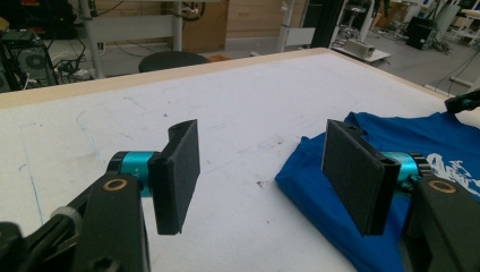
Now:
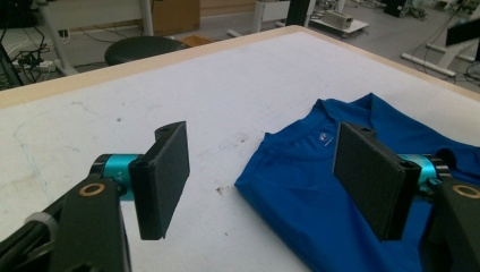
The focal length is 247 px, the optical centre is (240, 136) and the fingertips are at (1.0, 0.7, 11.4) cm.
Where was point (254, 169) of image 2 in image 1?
[292, 168]
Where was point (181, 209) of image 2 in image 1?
[225, 196]
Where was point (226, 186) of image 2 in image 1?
[266, 180]
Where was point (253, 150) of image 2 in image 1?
[290, 151]
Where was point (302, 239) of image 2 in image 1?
[343, 232]
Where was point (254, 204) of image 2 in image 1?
[294, 197]
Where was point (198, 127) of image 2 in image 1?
[237, 128]
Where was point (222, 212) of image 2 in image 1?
[263, 202]
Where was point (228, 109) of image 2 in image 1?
[264, 114]
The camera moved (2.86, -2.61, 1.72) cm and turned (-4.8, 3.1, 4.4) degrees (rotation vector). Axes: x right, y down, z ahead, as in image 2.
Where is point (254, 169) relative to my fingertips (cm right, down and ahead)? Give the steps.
In image 1: (292, 168)
Lens distortion: small
Without the rotation = (292, 168) rotated by (4.8, -3.1, -4.4) degrees = (279, 143)
Parallax in y = 143 − 169 = -26 px
Pixels from centre = 143 − 136 = 7 px
Depth = (focal length × move down − pixels from centre × move ahead) / parallax = (247 × (-2.61) − 7 × 1.72) / (-26) = (-644.67 − 12.04) / (-26) = -656.71 / (-26) = 25.3 cm
Right of the camera = (x − centre x) × depth / focal length = (254 − 240) × 25.3 / 247 = 1.4 cm
Down from the camera = (y − centre y) × depth / focal length = (169 − 136) × 25.3 / 247 = 3.4 cm
Offset = (right, down, depth) − fingertips = (1.4, 3.4, 25.3) − (1.0, 0.7, 11.4) = (0.4, 2.7, 13.9) cm
Would the fingertips close on that exact spot? no
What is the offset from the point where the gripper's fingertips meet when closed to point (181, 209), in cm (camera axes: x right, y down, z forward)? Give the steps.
In image 1: (225, 196)
Lens distortion: small
Without the rotation = (225, 196) rotated by (4.8, -3.1, -4.4) degrees = (216, 176)
Parallax in x = 216 − 181 = 35 px
Pixels from centre = 216 − 240 = -24 px
Depth = (focal length × move right − pixels from centre × move ahead) / parallax = (247 × 2.86 − (-24) × 1.72) / 35 = (706.42 − (-41.28)) / 35 = 747.7 / 35 = 21.4 cm
Right of the camera = (x − centre x) × depth / focal length = (181 − 240) × 21.4 / 247 = -5.1 cm
Down from the camera = (y − centre y) × depth / focal length = (209 − 136) × 21.4 / 247 = 6.3 cm
Offset = (right, down, depth) − fingertips = (-5.1, 6.3, 21.4) − (1.0, 0.7, 11.4) = (-6.1, 5.6, 10.0) cm
Would the fingertips close on that exact spot? no
